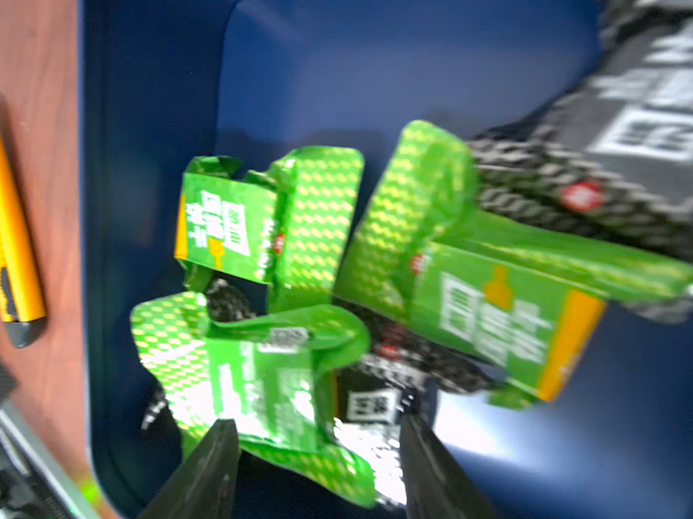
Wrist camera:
Does the green packet at (499, 288) lie within pixel columns 0 to width / 2?
no
If the green packet at (499, 288) were pushed a little toward the left edge of the frame, would it get farther from the centre?
no
